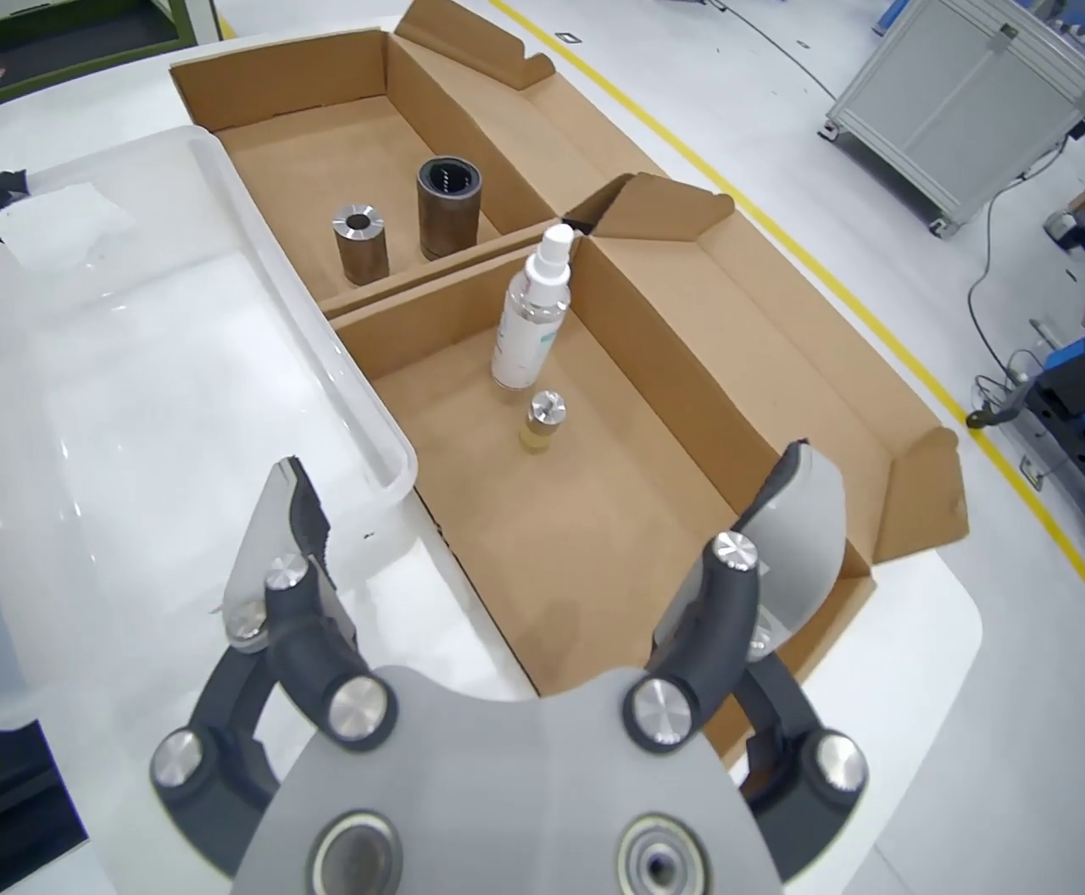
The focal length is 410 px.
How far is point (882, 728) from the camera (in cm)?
28.6
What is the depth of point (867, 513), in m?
0.297
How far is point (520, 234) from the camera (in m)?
0.313
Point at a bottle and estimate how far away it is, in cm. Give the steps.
Position in the image: (530, 314)
Edge pixels: (505, 296), (565, 315)
Apparent size = √((565 - 505)² + (315 - 296)²) = 63 px
Actual size ≈ 4.0 cm
Distance from the camera = focal length × actual size / apparent size = 410 × 4.0 / 63 = 26.0 cm
